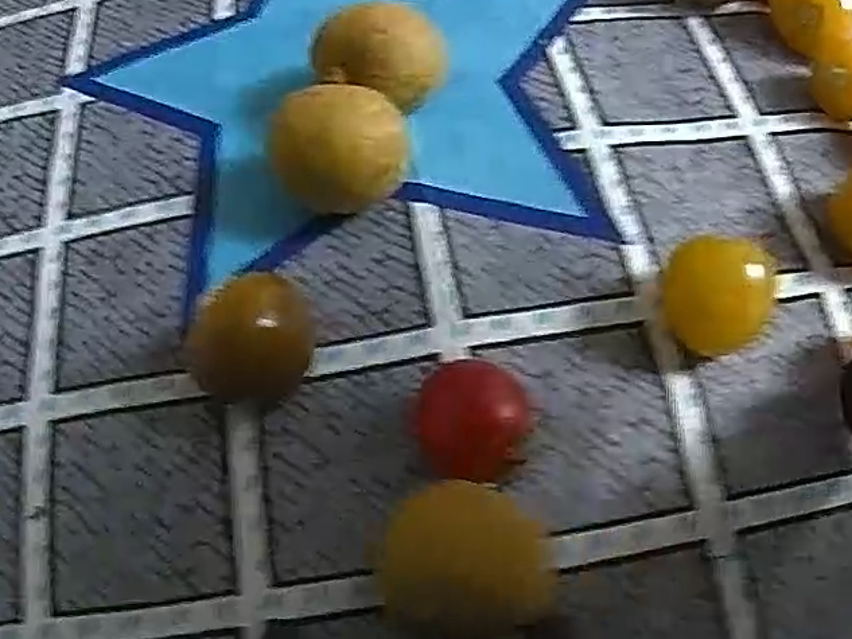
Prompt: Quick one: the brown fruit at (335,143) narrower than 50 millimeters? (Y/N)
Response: Y

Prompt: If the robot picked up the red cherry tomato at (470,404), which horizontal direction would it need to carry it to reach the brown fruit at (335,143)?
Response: left

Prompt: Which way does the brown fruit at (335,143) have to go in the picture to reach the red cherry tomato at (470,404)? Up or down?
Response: down

